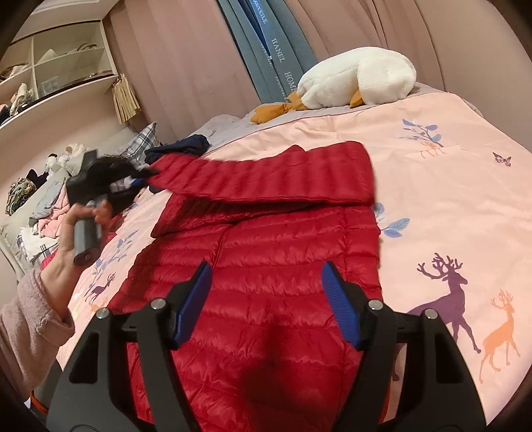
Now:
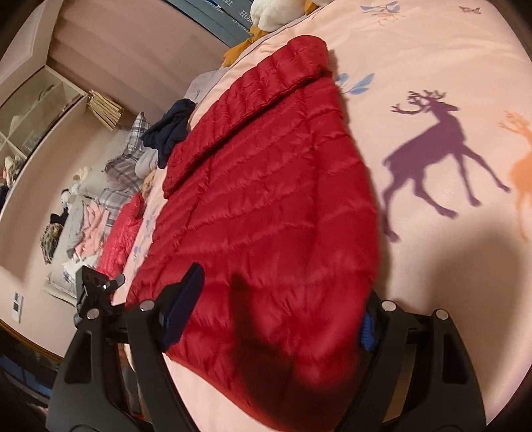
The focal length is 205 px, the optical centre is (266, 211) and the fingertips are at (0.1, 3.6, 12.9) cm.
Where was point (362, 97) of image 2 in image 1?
[394, 243]
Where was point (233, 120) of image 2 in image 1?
[265, 192]
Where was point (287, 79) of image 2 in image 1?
[338, 190]
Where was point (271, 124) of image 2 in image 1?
[308, 227]
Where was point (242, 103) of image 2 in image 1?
[280, 181]
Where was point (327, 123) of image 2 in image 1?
[363, 263]
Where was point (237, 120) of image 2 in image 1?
[270, 196]
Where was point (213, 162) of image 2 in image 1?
[230, 227]
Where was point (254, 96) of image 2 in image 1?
[296, 182]
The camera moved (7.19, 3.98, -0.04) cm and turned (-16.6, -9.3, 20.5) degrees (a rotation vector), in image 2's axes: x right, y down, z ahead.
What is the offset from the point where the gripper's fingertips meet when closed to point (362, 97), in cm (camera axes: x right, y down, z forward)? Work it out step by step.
Same point in image 1: (394, 243)
Lens distortion: too large to triangulate
Depth by eye ≈ 16.7 cm
Right of the camera ≈ 9.7 cm
Down from the camera ≈ -11.5 cm
Offset = (right, down, depth) - fingertips = (9.7, -11.5, 16.7) - (0.1, 3.6, 12.9) = (9.6, -15.1, 3.8) cm
Between the fingers? no
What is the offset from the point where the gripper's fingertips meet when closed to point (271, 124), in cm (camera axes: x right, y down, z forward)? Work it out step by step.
Same point in image 1: (308, 227)
Lens distortion: small
With the camera's turn undone = (308, 227) rotated by (16.6, 9.3, -20.5) degrees = (338, 144)
Shift in x = 338 - 271 = 67 px
Pixels from centre = 338 - 266 = 72 px
Depth = (focal length * move right - pixels from centre * move ahead) / shift = (205 * 7.19 - 72 * (-0.04)) / 67 = (1473.95 - (-2.88)) / 67 = 1476.83 / 67 = 22.0 cm
Right of the camera ≈ 0.6 cm
Down from the camera ≈ -9.9 cm
Offset = (right, down, depth) - fingertips = (0.6, -9.9, 22.0) - (0.1, 3.6, 12.9) = (0.5, -13.5, 9.1) cm
Between the fingers? no
